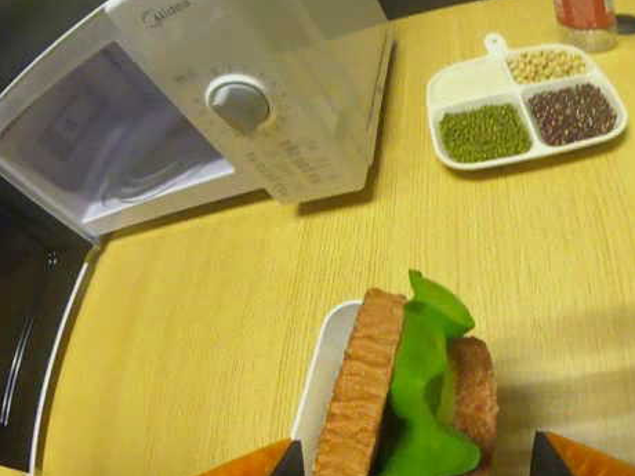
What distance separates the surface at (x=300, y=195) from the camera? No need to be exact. 36 centimeters
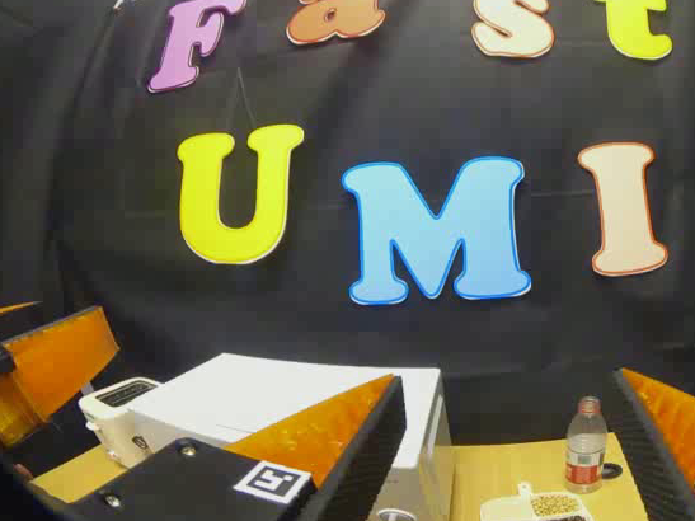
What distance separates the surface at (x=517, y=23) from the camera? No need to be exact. 66 centimeters
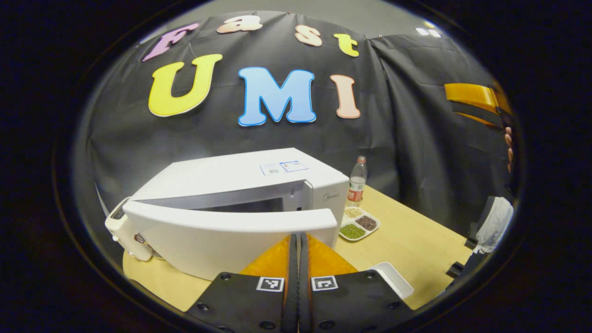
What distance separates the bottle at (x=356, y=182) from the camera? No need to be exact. 53 centimeters
